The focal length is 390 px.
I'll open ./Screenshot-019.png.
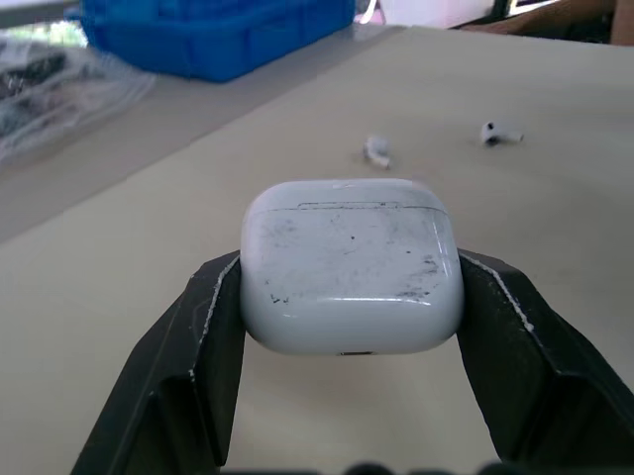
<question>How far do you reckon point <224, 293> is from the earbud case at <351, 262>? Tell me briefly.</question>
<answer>Just about 0.03 m.</answer>
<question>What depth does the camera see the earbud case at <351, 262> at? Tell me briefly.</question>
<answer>Around 0.09 m.</answer>
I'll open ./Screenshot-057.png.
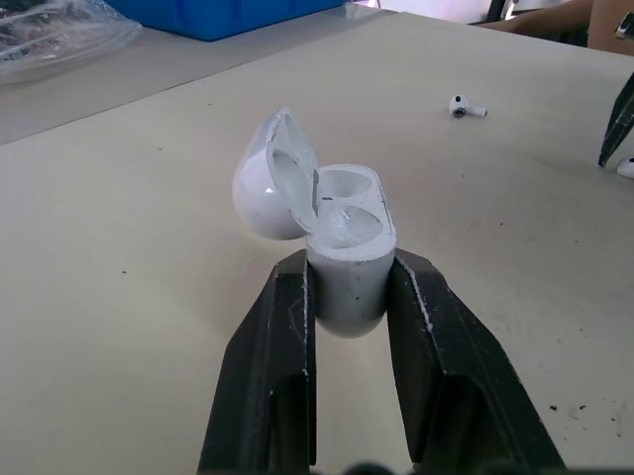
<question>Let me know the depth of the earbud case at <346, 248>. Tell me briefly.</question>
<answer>About 0.08 m from the camera.</answer>
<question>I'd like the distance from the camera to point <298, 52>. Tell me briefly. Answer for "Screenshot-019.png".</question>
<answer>0.50 m from the camera.</answer>
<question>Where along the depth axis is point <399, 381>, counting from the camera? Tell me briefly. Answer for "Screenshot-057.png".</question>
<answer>Close to 0.08 m.</answer>
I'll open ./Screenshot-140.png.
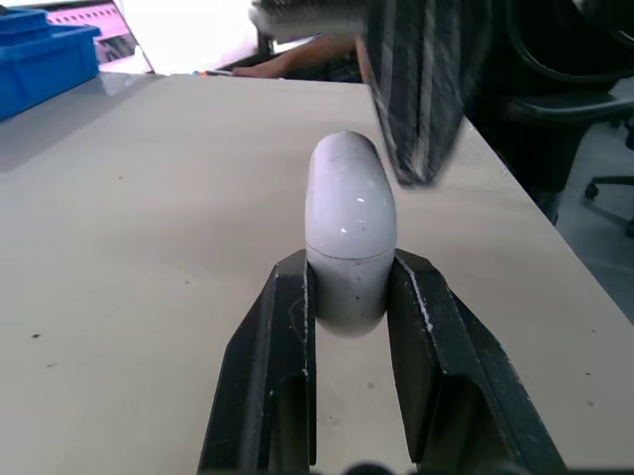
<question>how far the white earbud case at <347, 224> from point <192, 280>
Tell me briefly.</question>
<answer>~0.14 m</answer>
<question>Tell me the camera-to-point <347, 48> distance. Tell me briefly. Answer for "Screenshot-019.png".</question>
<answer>0.51 m from the camera.</answer>
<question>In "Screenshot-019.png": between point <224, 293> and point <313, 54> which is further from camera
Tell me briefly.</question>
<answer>Point <313, 54> is farther.</answer>
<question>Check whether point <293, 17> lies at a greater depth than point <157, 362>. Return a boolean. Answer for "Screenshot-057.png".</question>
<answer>true</answer>
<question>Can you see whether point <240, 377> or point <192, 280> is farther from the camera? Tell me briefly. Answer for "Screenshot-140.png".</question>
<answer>Point <192, 280>, by depth.</answer>
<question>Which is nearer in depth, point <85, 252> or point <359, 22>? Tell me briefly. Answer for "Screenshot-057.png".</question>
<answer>Point <85, 252> sits closer.</answer>
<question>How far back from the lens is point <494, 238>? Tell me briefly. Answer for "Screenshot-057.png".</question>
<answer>Somewhere near 0.19 m.</answer>
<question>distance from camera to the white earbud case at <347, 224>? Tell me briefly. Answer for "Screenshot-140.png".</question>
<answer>That's 0.08 m.</answer>
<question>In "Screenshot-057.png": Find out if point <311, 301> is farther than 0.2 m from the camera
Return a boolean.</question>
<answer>false</answer>
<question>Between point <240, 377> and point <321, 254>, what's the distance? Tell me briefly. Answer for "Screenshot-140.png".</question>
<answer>Roughly 0.03 m.</answer>
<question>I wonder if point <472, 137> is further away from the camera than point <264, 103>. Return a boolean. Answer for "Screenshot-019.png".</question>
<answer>false</answer>
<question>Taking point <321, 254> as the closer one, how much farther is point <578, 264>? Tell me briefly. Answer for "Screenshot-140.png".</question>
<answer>Approximately 0.14 m.</answer>
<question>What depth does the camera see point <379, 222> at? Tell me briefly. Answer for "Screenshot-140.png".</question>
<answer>Looks like 0.08 m.</answer>
